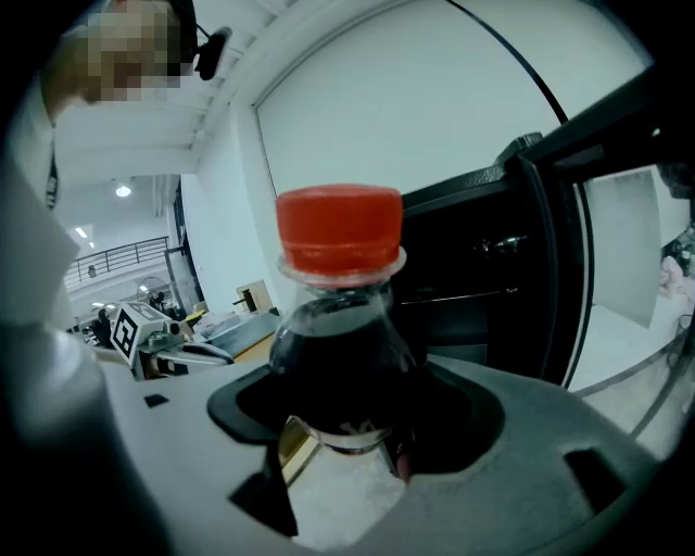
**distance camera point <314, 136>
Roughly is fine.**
83 cm.

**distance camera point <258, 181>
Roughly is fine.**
104 cm.

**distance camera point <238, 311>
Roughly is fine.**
156 cm.

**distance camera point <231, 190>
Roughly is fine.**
107 cm.

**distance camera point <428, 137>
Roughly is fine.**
56 cm.

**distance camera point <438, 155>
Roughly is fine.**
57 cm.

